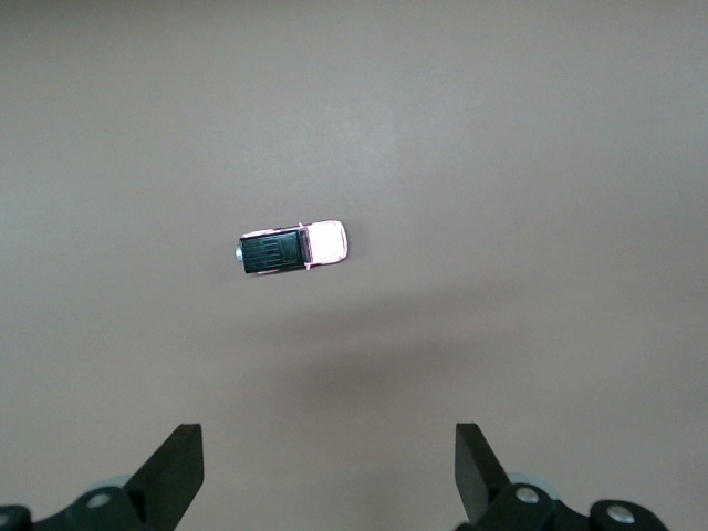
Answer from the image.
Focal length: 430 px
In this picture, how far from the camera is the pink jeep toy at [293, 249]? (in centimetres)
Roughly 50.1 cm.

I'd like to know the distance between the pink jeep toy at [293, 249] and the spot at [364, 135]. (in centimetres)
~16.5 cm

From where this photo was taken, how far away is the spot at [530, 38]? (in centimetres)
Its depth is about 50.8 cm.

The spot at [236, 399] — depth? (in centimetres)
57.1 cm.

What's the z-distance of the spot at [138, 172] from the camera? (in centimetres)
Its depth is about 53.5 cm.

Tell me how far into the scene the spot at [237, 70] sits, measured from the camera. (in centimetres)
Close to 51.7 cm.

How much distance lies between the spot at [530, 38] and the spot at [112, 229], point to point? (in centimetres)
Approximately 56.8 cm.

